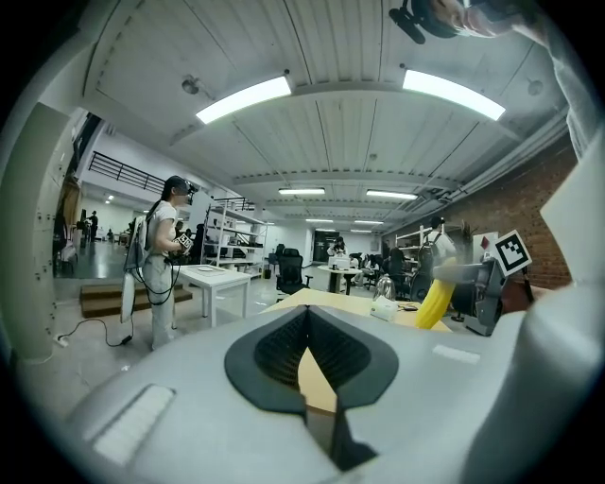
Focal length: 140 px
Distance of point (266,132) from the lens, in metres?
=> Approx. 1.935 metres.
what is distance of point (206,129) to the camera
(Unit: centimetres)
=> Approx. 152.6 centimetres.
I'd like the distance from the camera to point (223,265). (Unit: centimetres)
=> Approx. 309.7 centimetres.
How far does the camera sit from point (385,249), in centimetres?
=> Approx. 444.1 centimetres.
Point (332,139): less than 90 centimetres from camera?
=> No.
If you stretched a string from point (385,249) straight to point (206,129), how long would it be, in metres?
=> Approx. 5.452 metres.
